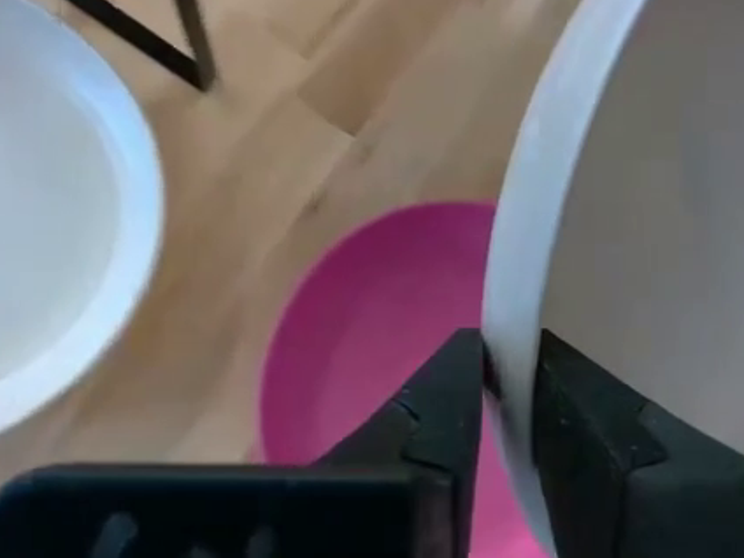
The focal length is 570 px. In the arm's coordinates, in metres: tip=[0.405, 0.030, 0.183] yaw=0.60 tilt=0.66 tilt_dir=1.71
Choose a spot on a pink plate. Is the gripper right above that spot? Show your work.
Pink plate: pixel (390, 293)
Spot straight below the gripper: (358, 376)
Gap right in the image ≈ 0.015 m
Gap up in the image ≈ 0.042 m
Image right, in the arm's axes = (cos(yaw), sin(yaw)) = (cos(0.60), sin(0.60)) = (0.825, 0.565)
Image up, in the arm's axes = (-sin(yaw), cos(yaw)) = (-0.565, 0.825)
Move = gap right × image right + gap up × image up = 0.015 × (0.825, 0.565) + 0.042 × (-0.565, 0.825) = (-0.011, 0.043) m
New position = tip + move = (0.405, 0.030) + (-0.011, 0.043) = (0.394, 0.073) m
Distance to move = √((-0.011)² + 0.043²) = 0.044 m
Lined up (within 0.02 m)? 0.044 ≥ 0.02, so no
